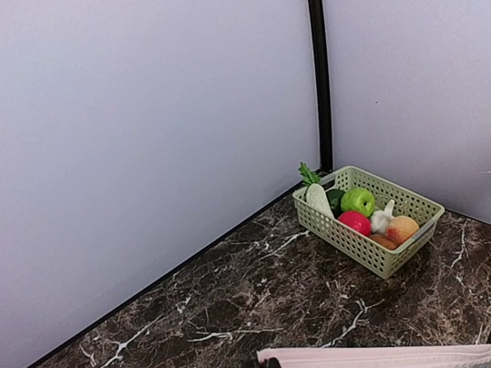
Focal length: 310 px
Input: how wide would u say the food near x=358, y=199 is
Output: 7.8 cm or so.
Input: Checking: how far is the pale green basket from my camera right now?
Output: About 54.2 cm.
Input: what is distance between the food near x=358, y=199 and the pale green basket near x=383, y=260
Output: About 17.0 cm.
